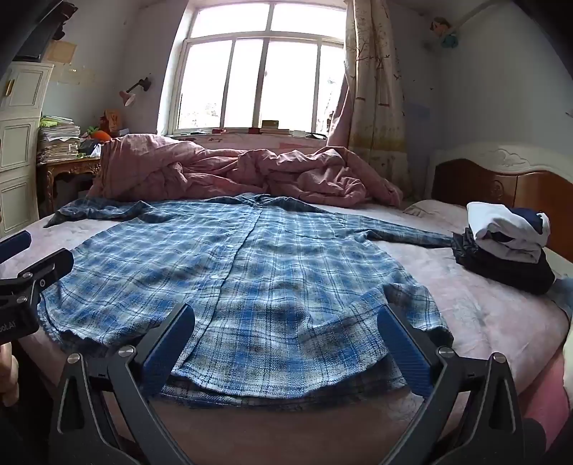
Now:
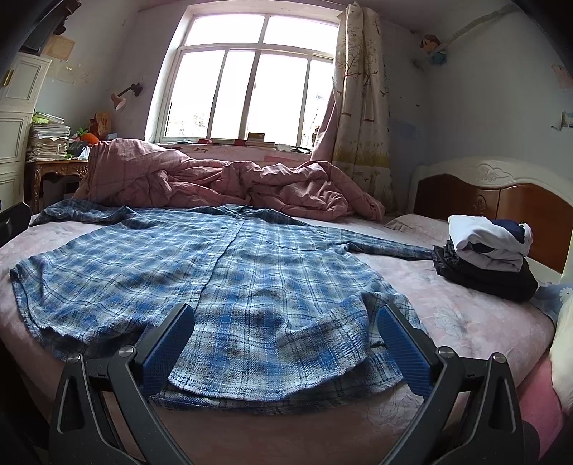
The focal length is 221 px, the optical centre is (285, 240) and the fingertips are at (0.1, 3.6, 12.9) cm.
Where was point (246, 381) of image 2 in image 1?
[268, 378]
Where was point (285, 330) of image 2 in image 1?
[307, 325]
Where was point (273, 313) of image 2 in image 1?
[295, 307]
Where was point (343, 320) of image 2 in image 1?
[364, 315]
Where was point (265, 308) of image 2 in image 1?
[286, 302]
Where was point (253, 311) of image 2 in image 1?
[275, 305]
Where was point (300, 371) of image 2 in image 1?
[322, 368]
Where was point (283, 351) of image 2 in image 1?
[304, 346]
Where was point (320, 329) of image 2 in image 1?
[342, 324]
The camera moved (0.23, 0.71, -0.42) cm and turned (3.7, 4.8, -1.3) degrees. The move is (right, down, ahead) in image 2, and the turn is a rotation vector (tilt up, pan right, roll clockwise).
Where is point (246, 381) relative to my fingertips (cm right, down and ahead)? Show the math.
Same point in image 1: (268, 378)
Lens distortion: too large to triangulate
Depth ≈ 13.4 cm
Right of the camera ≈ -2.8 cm
Down from the camera ≈ 10.1 cm
From the fingertips = (right, down, depth) - fingertips = (-2.8, 10.1, 13.4) - (0.1, 3.6, 12.9) = (-2.9, 6.5, 0.5) cm
Between the fingers? no
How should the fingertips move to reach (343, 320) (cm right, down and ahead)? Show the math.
Same point in image 1: (364, 315)
Lens distortion: too large to triangulate
Depth ≈ 18.0 cm
Right of the camera ≈ 5.0 cm
Down from the camera ≈ 7.0 cm
From the fingertips = (right, down, depth) - fingertips = (5.0, 7.0, 18.0) - (0.1, 3.6, 12.9) = (4.9, 3.4, 5.1) cm
Between the fingers? no
